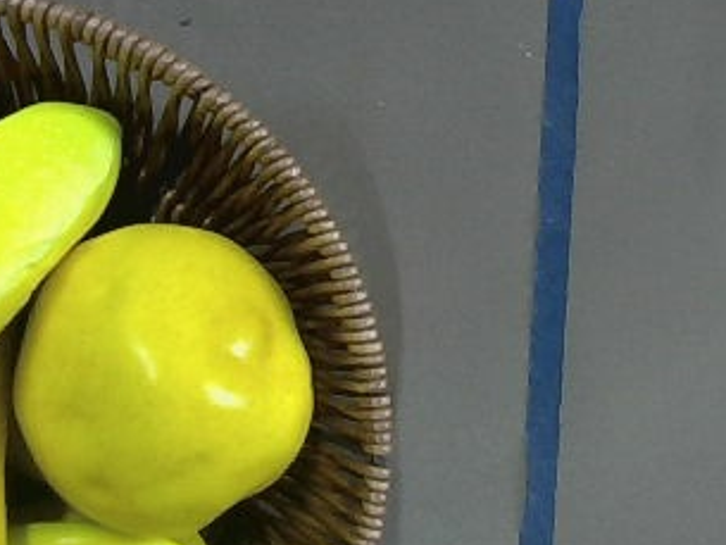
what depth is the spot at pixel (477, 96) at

about 31.4 cm

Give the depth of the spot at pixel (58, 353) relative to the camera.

about 26.2 cm

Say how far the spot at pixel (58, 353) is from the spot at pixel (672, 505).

about 18.2 cm

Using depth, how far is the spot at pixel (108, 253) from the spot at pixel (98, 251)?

about 0.3 cm

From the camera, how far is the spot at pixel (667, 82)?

about 30.8 cm

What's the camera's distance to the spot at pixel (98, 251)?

about 27.3 cm

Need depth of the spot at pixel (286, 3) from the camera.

about 31.6 cm

